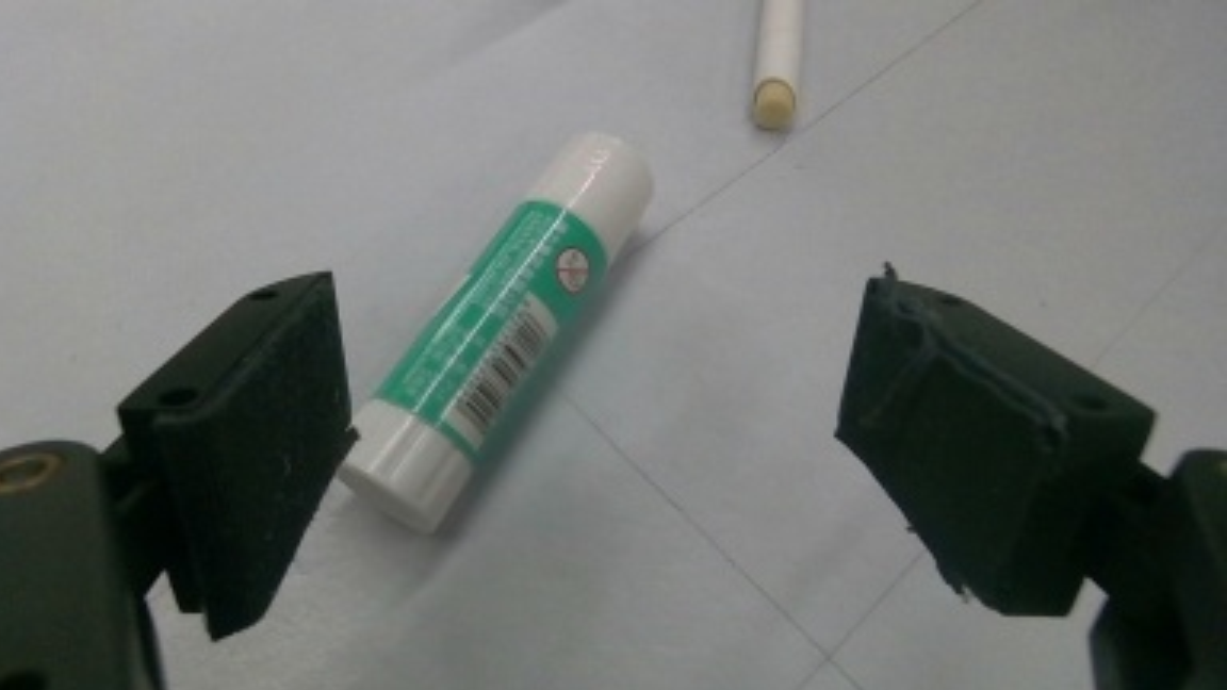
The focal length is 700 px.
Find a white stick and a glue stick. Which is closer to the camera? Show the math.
White stick: at (771, 97), depth: about 18.8 cm
Glue stick: at (452, 388), depth: about 13.1 cm
Depths: 13.1 < 18.8
Closer to the camera: glue stick
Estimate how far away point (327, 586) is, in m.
0.137
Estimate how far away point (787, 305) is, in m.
0.165
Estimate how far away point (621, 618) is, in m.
0.131
